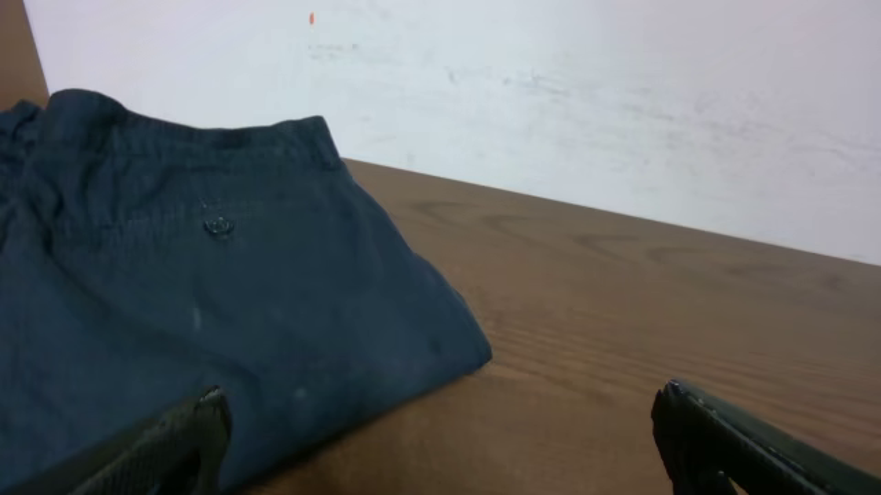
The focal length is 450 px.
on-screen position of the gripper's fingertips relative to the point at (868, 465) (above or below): Above.
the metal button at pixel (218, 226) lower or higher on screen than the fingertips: Higher.
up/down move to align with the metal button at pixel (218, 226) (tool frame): Down by 36 millimetres.
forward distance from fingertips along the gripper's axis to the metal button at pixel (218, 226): 181 millimetres.
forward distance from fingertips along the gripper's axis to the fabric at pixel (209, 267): 151 millimetres.
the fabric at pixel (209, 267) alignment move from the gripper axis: Left by 132 millimetres and down by 48 millimetres.
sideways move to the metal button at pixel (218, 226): Left by 139 millimetres.
